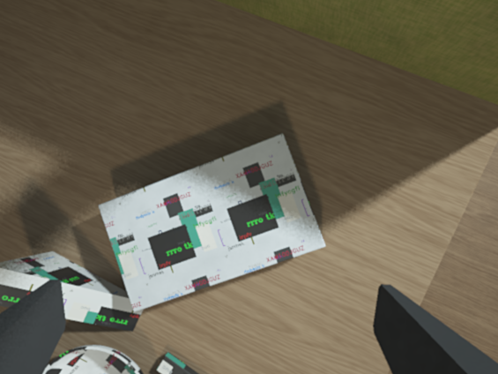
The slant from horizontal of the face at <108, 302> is 39 deg.
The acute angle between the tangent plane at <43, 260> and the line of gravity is 0 deg.
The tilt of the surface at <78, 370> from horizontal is 30 deg.
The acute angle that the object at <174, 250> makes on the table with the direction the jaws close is 21 deg.
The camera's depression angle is 84 deg.
